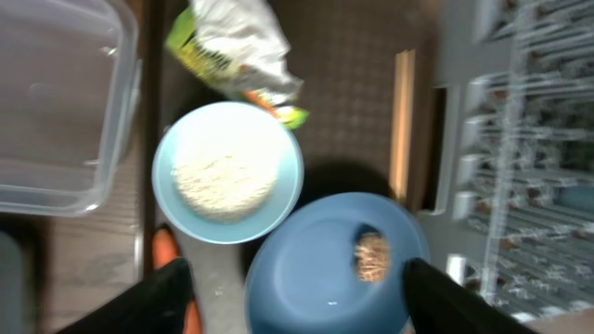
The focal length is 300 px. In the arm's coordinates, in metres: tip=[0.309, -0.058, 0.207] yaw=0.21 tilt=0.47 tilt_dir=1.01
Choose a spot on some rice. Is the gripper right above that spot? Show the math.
Rice: at (225, 168)
Spot straight below the gripper: (225, 178)
Gap right in the picture ~ 0.000 m
Gap up in the picture ~ 0.009 m
Picture right, in the arm's axes = (cos(yaw), sin(yaw)) = (cos(0.21), sin(0.21)) = (0.978, 0.208)
Picture up, in the arm's axes = (-sin(yaw), cos(yaw)) = (-0.208, 0.978)
Move = gap right * picture right + gap up * picture up = 0.000 * (0.978, 0.208) + 0.009 * (-0.208, 0.978) = (-0.002, 0.009) m
Target = tip + move = (0.309, -0.058) + (-0.002, 0.009) = (0.307, -0.049) m
Length of the move = sqrt((-0.002)**2 + 0.009**2) = 0.009 m
Lined up (within 0.02 m)? 0.009 < 0.02, so yes
